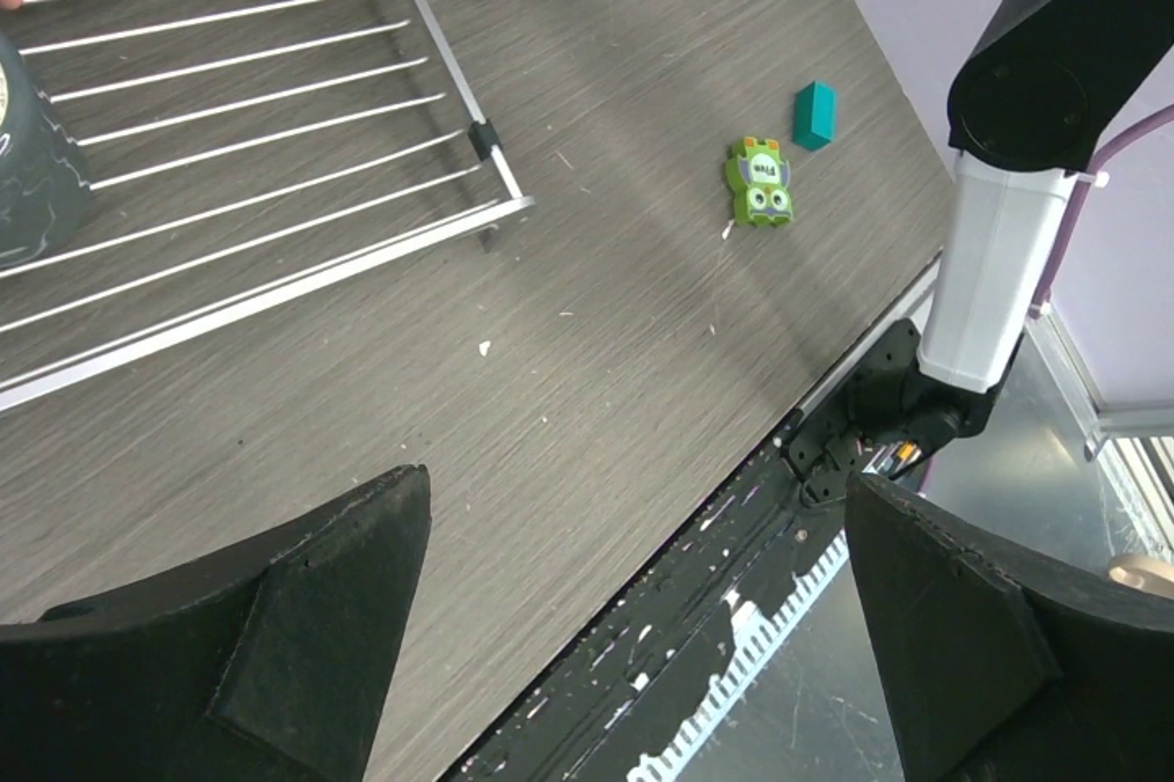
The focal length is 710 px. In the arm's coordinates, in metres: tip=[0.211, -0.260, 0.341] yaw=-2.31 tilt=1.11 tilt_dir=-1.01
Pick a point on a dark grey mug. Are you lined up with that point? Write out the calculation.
Dark grey mug: pixel (20, 163)
Where the gripper would land if lowered straight down: (384, 501)
Error right in the image ≈ -0.161 m
Error up in the image ≈ 0.124 m
Image right, in the arm's axes = (cos(yaw), sin(yaw)) = (cos(-2.31), sin(-2.31)) = (-0.674, -0.739)
Image up, in the arm's axes = (-sin(yaw), cos(yaw)) = (0.739, -0.674)
Move = error right * image right + error up * image up = -0.161 * (-0.674, -0.739) + 0.124 * (0.739, -0.674) = (0.200, 0.035) m
Goal = tip + move = (0.211, -0.260) + (0.200, 0.035) = (0.411, -0.225) m
Length of the move = sqrt(0.200^2 + 0.035^2) = 0.203 m
Lined up (within 0.02 m)? 0.203 >= 0.02, so no
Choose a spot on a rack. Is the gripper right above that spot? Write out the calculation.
Rack: pixel (284, 134)
Where the gripper would land if lowered straight down: (384, 501)
Error right in the image ≈ -0.073 m
Error up in the image ≈ 0.218 m
Image right, in the arm's axes = (cos(yaw), sin(yaw)) = (cos(-2.31), sin(-2.31)) = (-0.674, -0.739)
Image up, in the arm's axes = (-sin(yaw), cos(yaw)) = (0.739, -0.674)
Move = error right * image right + error up * image up = -0.073 * (-0.674, -0.739) + 0.218 * (0.739, -0.674) = (0.210, -0.093) m
Goal = tip + move = (0.211, -0.260) + (0.210, -0.093) = (0.421, -0.353) m
Length of the move = sqrt(0.210^2 + (-0.093)^2) = 0.230 m
Lined up (within 0.02 m)? 0.230 >= 0.02, so no
